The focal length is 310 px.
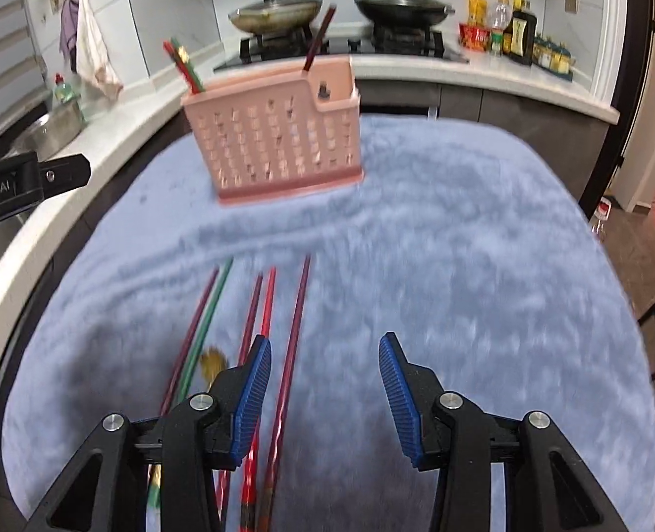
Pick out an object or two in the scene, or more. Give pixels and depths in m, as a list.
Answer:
- blue-grey cloth (447,257): 0.272 m
- pink perforated utensil holder (278,143): 0.311 m
- green chopstick (195,77): 0.285 m
- gold spoon (211,361): 0.223 m
- dark chopstick (320,36): 0.228 m

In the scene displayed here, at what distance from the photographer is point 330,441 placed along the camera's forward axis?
18.3 cm

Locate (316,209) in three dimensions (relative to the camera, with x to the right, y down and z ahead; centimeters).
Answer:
(-1.2, -6.2, 33.5)

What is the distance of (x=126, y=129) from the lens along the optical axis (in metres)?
0.529

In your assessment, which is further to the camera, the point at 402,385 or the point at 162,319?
the point at 162,319

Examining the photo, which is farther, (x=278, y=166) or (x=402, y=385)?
(x=278, y=166)

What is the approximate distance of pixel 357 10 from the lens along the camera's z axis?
930mm

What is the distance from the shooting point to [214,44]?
993mm

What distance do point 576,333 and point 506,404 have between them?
0.336 feet

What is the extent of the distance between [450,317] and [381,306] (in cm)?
5.9

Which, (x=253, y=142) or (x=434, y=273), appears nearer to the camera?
(x=434, y=273)

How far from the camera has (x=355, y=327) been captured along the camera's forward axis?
239 mm

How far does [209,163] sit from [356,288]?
0.726 ft

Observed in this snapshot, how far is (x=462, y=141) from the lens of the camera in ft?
1.398

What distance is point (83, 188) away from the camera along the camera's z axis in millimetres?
396

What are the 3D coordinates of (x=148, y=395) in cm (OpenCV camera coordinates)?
(-15.0, 10.8, 20.9)

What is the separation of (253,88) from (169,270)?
0.676 feet

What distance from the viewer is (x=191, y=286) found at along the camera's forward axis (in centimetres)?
28.0
